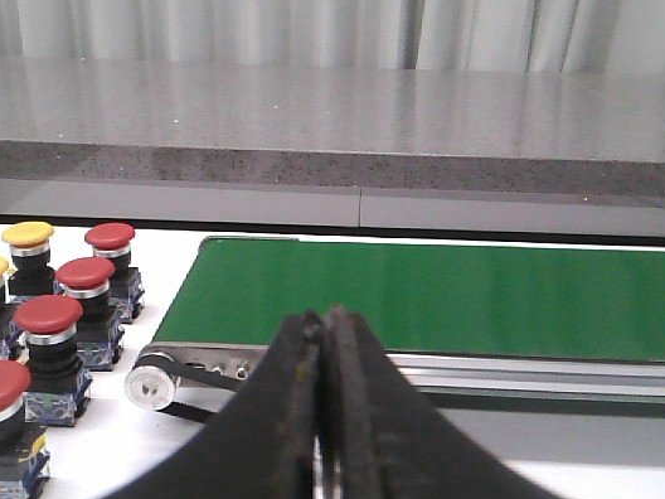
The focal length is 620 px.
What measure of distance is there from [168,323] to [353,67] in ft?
3.055

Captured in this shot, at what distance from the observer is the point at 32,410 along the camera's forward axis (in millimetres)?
389

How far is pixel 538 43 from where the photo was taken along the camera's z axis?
1202mm

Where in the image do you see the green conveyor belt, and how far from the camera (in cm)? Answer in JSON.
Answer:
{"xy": [445, 295], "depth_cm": 42.0}

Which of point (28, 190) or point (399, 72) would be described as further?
point (399, 72)

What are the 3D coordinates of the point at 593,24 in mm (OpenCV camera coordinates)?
(506, -436, 1192)

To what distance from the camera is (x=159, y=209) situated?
68.3 centimetres

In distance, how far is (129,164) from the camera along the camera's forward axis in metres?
0.652

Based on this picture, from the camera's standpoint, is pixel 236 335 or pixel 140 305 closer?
pixel 236 335

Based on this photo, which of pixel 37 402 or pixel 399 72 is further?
pixel 399 72

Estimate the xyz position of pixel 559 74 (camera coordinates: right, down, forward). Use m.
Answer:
(0.437, -0.336, 1.186)

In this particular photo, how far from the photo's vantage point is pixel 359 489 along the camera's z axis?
0.238 feet

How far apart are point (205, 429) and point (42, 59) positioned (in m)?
1.290

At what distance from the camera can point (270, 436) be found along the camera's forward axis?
2.97 inches

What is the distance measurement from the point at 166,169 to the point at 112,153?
0.192 ft

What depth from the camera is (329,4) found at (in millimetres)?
1153

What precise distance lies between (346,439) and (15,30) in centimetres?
133.9

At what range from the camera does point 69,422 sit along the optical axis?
0.392 m
